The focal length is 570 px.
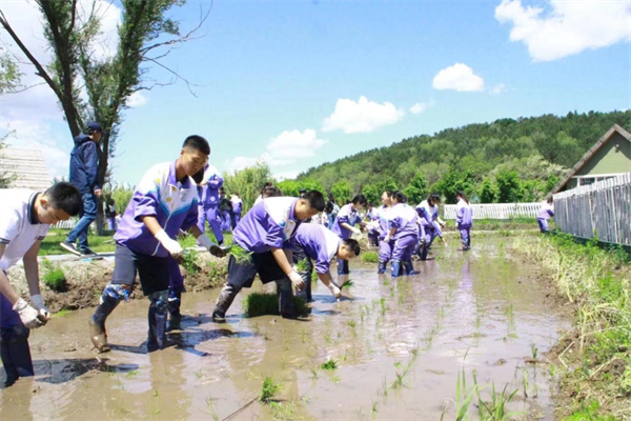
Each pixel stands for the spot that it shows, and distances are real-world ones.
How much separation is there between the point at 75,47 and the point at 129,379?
54.4 feet

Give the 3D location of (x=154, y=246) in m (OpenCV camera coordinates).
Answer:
(-1.47, 0.33, 5.19)

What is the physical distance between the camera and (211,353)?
215 inches

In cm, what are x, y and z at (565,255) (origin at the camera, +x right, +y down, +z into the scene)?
(478, 85, 1091)

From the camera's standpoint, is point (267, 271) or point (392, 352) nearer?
point (392, 352)

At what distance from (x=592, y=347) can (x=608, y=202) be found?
9204mm

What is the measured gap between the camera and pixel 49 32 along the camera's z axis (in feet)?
60.2

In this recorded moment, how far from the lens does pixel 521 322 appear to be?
665cm

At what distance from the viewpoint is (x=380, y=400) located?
13.3 ft

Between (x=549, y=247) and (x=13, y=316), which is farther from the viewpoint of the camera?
(x=549, y=247)

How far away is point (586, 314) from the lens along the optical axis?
519 cm

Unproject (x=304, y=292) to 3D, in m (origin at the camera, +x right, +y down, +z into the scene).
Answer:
(-0.16, 1.19, 8.30)

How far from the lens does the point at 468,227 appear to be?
1772 cm

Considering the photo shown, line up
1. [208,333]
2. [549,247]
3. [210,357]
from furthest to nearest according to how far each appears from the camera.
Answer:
[549,247] > [208,333] > [210,357]

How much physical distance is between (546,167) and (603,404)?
255ft

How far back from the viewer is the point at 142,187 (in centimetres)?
498

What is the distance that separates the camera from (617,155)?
3406 cm

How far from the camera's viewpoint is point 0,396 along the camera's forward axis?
4.18 m

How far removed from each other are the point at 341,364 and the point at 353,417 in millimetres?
1248

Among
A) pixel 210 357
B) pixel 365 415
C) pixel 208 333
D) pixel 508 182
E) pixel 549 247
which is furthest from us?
pixel 508 182

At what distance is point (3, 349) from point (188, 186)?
2018 millimetres

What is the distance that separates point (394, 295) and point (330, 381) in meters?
4.69

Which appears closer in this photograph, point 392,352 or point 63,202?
point 63,202
